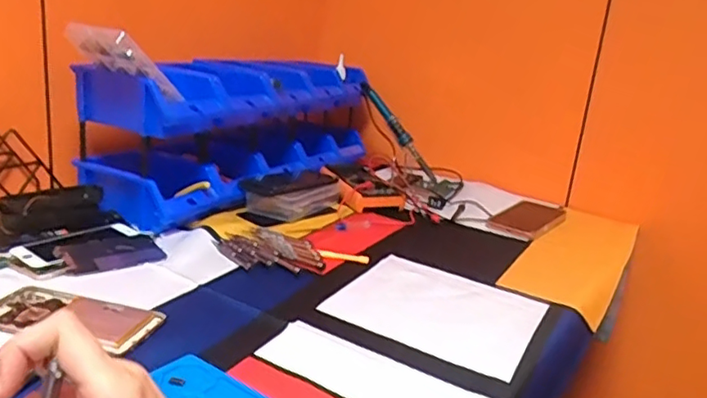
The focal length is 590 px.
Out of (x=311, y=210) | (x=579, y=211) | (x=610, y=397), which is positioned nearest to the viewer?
(x=311, y=210)

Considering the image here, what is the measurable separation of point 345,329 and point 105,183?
41.6cm

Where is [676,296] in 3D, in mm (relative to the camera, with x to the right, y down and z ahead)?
(554, 167, 1022)

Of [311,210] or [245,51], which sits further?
[245,51]

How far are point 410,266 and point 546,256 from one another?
9.38 inches

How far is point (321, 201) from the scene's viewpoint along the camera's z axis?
3.068ft

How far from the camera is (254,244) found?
2.442ft

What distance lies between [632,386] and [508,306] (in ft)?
2.148

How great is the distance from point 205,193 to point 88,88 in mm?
200

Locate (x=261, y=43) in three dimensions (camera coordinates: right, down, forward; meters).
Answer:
(-0.220, -0.371, 1.425)

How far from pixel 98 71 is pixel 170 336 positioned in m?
0.386

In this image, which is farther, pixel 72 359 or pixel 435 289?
pixel 435 289

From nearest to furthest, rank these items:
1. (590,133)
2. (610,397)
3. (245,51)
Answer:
(590,133), (610,397), (245,51)

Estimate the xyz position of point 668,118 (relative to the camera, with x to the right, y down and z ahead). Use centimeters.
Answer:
(37.1, -9.5, 69.9)

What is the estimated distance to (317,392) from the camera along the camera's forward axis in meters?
0.477

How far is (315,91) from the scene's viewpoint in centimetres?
101.2

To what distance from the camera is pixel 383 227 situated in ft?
2.859

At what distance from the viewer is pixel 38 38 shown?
797 millimetres

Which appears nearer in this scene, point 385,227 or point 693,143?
point 693,143

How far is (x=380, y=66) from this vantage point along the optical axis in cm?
119.6

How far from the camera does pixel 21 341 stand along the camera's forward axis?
0.256m

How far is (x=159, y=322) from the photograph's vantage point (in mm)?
551

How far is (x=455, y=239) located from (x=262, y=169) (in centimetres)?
32.4
